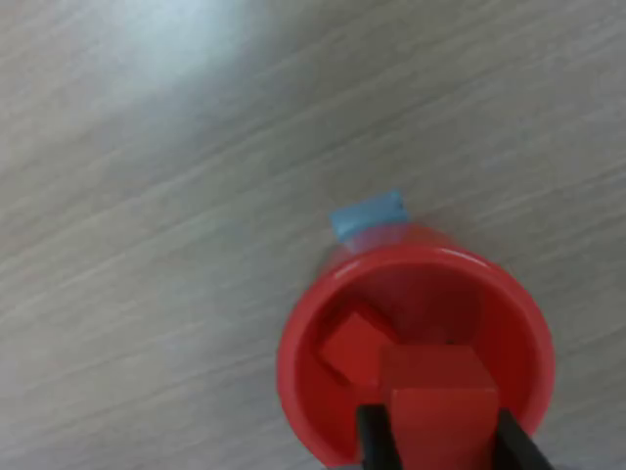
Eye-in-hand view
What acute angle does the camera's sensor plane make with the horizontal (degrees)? 14°
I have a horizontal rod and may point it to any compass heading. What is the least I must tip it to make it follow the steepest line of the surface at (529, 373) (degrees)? 81°
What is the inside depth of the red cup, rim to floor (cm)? 7.0 cm
